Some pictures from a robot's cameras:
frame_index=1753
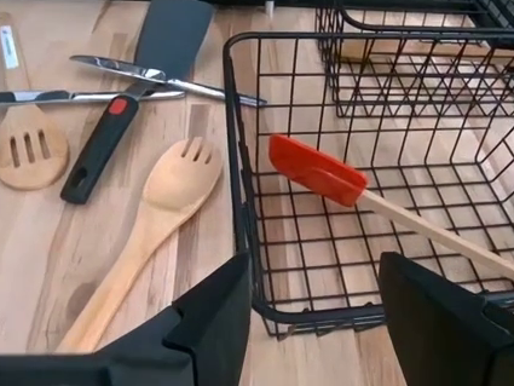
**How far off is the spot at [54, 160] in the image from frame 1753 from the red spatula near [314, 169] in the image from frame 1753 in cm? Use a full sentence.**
The spot at [54, 160] in the image from frame 1753 lies at a distance from the red spatula near [314, 169] in the image from frame 1753 of about 23.2 cm.

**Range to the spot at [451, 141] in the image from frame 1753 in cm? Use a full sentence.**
The depth of the spot at [451, 141] in the image from frame 1753 is 40.1 cm.

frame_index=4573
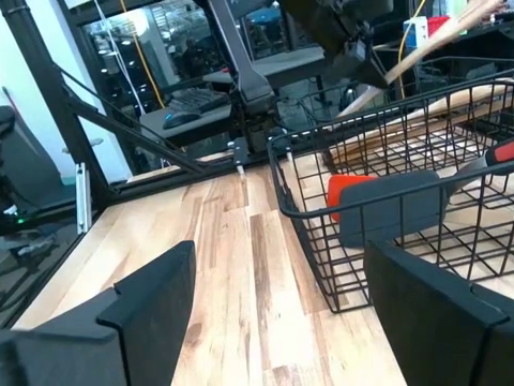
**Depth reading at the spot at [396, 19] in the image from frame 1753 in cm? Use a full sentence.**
From the lens, the spot at [396, 19] in the image from frame 1753 is about 55.2 cm away.

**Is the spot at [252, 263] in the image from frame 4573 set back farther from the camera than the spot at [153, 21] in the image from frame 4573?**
No

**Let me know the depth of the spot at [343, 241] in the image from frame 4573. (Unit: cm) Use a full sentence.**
Looking through the camera, the spot at [343, 241] in the image from frame 4573 is about 40.8 cm away.

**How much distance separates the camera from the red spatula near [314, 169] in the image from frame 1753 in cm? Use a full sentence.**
The red spatula near [314, 169] in the image from frame 1753 sits 30.9 cm from the camera.

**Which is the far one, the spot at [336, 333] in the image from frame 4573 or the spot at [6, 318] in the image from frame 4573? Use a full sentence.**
Seen from the camera, of the spot at [336, 333] in the image from frame 4573 and the spot at [6, 318] in the image from frame 4573 the further one is the spot at [6, 318] in the image from frame 4573.

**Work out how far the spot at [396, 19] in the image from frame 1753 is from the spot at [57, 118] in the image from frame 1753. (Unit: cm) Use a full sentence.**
distance from the spot at [396, 19] in the image from frame 1753 to the spot at [57, 118] in the image from frame 1753 is roughly 46.0 cm

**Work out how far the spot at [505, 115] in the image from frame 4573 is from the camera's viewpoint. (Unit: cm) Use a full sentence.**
The photo places the spot at [505, 115] in the image from frame 4573 at a depth of 48.1 cm.

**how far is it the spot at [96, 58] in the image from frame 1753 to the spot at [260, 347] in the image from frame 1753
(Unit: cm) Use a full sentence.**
The real-world distance between the spot at [96, 58] in the image from frame 1753 and the spot at [260, 347] in the image from frame 1753 is approximately 35.8 cm.

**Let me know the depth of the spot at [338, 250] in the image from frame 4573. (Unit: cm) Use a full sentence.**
The spot at [338, 250] in the image from frame 4573 is at a depth of 40.4 cm.

